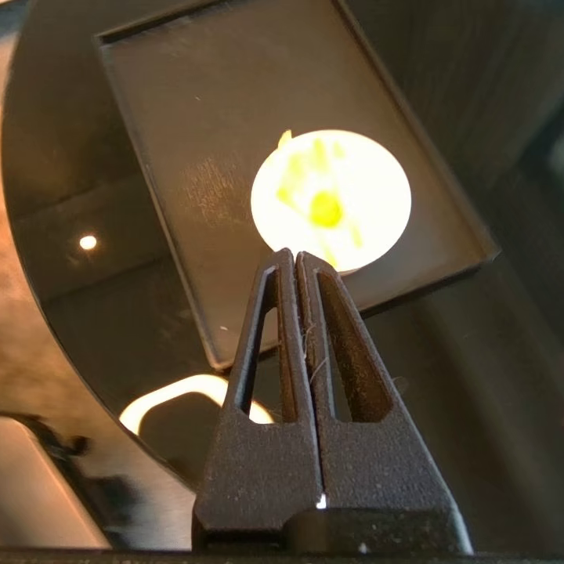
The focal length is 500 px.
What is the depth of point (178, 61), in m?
0.492
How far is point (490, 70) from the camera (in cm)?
46.9
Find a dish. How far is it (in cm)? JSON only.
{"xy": [371, 180], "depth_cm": 40.0}
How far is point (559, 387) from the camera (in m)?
0.372
